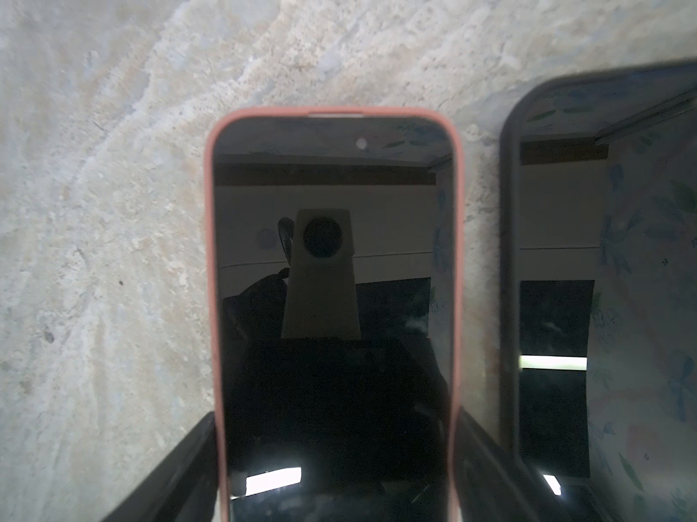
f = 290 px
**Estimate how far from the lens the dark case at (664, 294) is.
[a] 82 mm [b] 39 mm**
[a] 82 mm

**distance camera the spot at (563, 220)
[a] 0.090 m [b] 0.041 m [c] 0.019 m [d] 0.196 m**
[a] 0.090 m

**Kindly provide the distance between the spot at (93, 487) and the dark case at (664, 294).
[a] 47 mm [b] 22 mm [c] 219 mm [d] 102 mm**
[c] 219 mm

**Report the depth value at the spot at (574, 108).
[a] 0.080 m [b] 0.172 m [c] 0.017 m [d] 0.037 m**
[a] 0.080 m

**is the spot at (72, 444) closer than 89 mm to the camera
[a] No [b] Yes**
[a] No

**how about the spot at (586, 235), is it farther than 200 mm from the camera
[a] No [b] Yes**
[a] No

